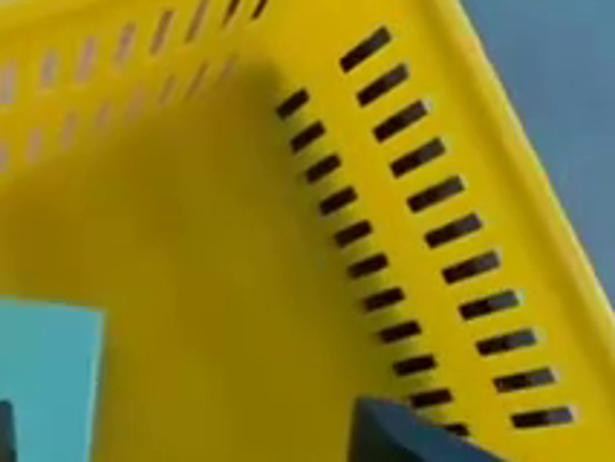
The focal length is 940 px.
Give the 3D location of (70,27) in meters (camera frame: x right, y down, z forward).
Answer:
(-0.036, -0.031, 0.139)

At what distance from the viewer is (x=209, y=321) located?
0.623 ft

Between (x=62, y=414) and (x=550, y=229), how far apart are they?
0.09 metres

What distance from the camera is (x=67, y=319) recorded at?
161mm

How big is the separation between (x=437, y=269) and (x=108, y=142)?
6.9 centimetres

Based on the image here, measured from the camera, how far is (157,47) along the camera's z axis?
0.17 meters

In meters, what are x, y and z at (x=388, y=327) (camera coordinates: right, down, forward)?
(0.015, 0.020, 0.197)

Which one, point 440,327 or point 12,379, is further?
point 440,327

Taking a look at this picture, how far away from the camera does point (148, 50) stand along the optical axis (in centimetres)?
16.3

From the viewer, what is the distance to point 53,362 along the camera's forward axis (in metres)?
0.16

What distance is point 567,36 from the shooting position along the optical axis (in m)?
0.89

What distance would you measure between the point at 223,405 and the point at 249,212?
1.59 inches

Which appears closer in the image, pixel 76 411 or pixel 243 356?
pixel 76 411

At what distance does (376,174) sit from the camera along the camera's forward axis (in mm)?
185

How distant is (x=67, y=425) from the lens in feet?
0.51

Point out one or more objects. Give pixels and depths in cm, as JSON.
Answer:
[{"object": "teal bar", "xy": [53, 451], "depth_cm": 15.5}]

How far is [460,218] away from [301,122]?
0.04 metres
